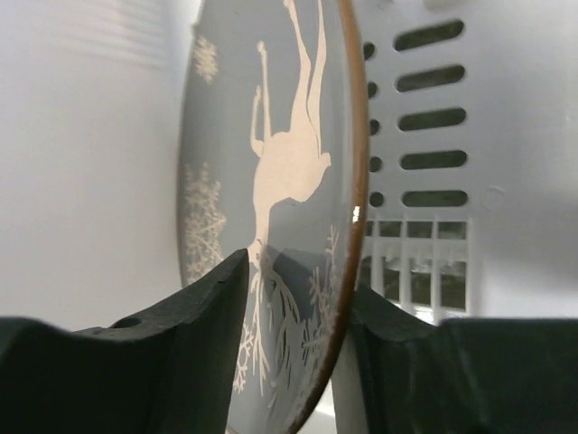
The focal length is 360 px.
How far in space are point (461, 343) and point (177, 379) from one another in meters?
0.06

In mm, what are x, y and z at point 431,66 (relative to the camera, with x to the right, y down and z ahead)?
(63, -69, 164)

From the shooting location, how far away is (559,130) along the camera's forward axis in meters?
0.14

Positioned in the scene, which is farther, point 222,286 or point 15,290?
point 15,290

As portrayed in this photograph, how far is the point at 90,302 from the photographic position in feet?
0.68

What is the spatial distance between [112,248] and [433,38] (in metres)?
0.21

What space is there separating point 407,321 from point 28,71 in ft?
0.70

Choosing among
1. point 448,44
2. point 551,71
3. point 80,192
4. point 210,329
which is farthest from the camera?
point 80,192

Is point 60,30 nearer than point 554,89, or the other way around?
point 554,89

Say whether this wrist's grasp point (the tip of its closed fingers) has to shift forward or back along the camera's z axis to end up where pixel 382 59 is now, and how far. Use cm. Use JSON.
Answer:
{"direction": "forward", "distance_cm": 2.6}

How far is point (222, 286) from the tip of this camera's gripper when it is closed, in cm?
4.6

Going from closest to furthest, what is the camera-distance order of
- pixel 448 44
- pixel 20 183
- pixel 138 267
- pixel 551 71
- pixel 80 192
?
pixel 551 71 → pixel 448 44 → pixel 20 183 → pixel 80 192 → pixel 138 267

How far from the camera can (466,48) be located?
0.507 feet

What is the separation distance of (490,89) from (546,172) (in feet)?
0.14

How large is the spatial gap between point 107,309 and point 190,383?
16.6 centimetres

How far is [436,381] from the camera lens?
0.04 meters

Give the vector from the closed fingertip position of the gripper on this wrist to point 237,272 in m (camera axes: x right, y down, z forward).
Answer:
(-0.016, 0.003, -0.019)

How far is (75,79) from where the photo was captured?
197 mm

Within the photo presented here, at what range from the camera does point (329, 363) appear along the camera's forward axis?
0.09 metres

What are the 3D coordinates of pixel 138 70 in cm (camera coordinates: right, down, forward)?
(-10.0, -9.2, 22.4)

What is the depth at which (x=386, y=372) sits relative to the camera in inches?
1.97

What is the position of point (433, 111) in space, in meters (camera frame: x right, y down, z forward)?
(0.065, -0.049, 0.167)

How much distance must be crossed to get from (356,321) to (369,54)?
0.484 ft

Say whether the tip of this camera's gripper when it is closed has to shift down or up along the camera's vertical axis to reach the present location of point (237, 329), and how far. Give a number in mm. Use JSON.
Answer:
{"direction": "down", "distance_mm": 24}

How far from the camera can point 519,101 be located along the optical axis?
14.7 centimetres

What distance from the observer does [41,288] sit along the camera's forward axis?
0.616 feet

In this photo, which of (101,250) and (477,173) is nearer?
(477,173)
